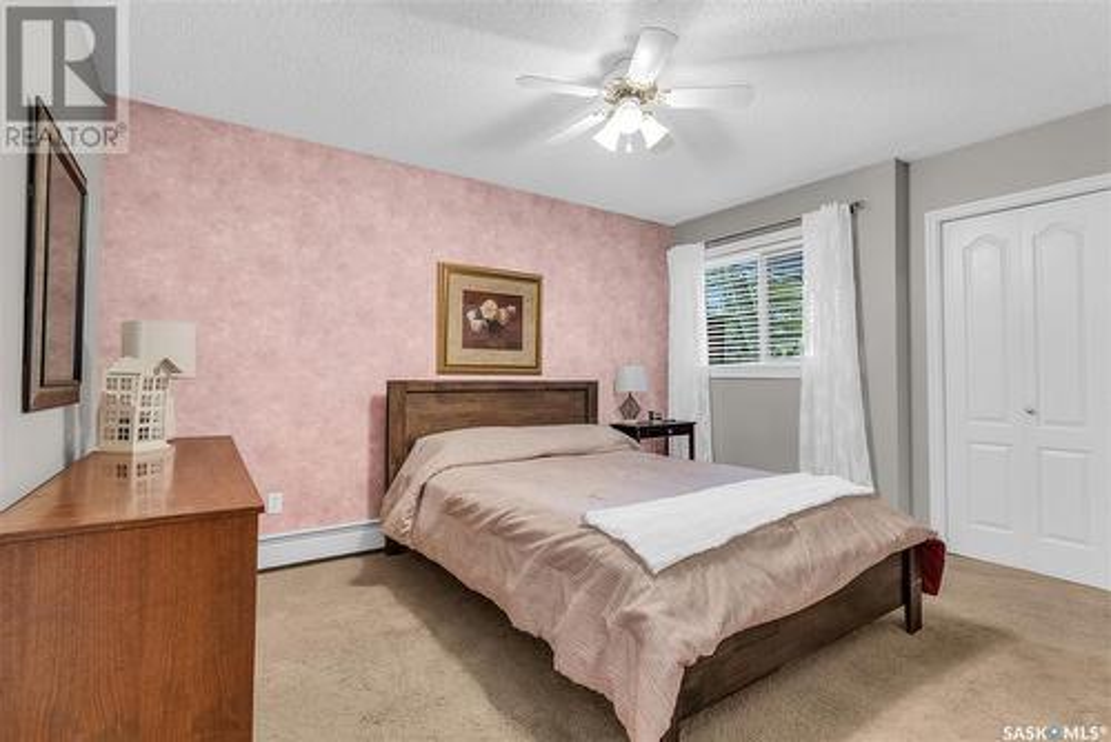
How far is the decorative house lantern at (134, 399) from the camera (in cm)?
196.1
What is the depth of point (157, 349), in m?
2.320
